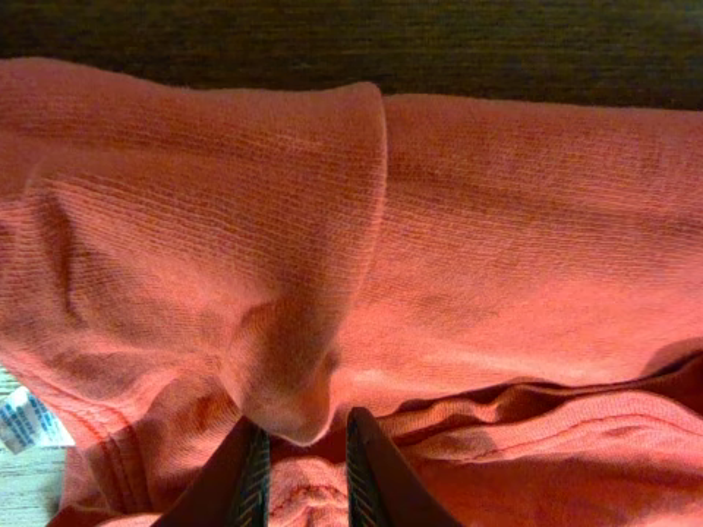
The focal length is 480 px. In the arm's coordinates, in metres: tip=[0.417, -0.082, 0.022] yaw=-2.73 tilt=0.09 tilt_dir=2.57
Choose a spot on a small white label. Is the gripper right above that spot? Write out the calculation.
Small white label: pixel (28, 422)
Where the gripper would land: (306, 432)
Offset right in the image ≈ -0.066 m
Offset up in the image ≈ -0.013 m, ignoring height (the point only appears above the landing spot because of the viewpoint)
Image right, in the arm's axes = (cos(yaw), sin(yaw)) = (cos(-2.73), sin(-2.73)) = (-0.916, -0.400)
Image up, in the arm's axes = (-sin(yaw), cos(yaw)) = (0.400, -0.916)
Move = offset right × image right + offset up × image up = -0.066 × (-0.916, -0.400) + (-0.013) × (0.400, -0.916) = (0.055, 0.038) m
New position = tip + move = (0.417, -0.082) + (0.055, 0.038) = (0.472, -0.044) m
Length of the move = √(0.055² + 0.038²) = 0.067 m
Lined up (within 0.02 m)? 0.067 ≥ 0.02, so no
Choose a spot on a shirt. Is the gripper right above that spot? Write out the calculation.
Shirt: pixel (280, 395)
Where the gripper would land: (306, 432)
Offset right in the image ≈ -0.004 m
Offset up in the image ≈ 0.015 m
Image right, in the arm's axes = (cos(yaw), sin(yaw)) = (cos(-2.73), sin(-2.73)) = (-0.916, -0.400)
Image up, in the arm's axes = (-sin(yaw), cos(yaw)) = (0.400, -0.916)
Move = offset right × image right + offset up × image up = -0.004 × (-0.916, -0.400) + 0.015 × (0.400, -0.916) = (0.010, -0.012) m
New position = tip + move = (0.417, -0.082) + (0.010, -0.012) = (0.427, -0.094) m
Length of the move = √(0.010² + (-0.012)²) = 0.016 m
Lined up (within 0.02 m)? 0.016 < 0.02, so yes
